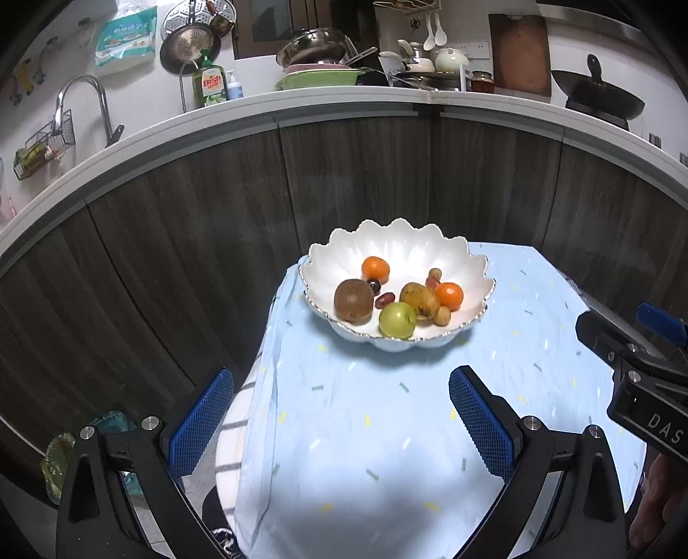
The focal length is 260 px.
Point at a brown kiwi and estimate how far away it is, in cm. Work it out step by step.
Position in the image: (354, 300)
Edges: (333, 300), (373, 302)
Size in the image = sqrt((373 - 333)^2 + (302 - 300)^2) = 40 px
True size: about 5.3 cm
Distance from the camera = focal length * true size / size in the image = 260 * 5.3 / 40 = 34.5 cm
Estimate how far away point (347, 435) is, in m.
0.249
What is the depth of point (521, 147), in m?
0.422
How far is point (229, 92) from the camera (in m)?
0.652
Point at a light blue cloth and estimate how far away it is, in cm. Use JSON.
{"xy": [387, 430], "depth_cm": 25.0}
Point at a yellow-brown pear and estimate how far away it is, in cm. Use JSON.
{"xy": [419, 299], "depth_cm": 33.4}
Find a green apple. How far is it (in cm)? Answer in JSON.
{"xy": [397, 319], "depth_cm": 31.5}
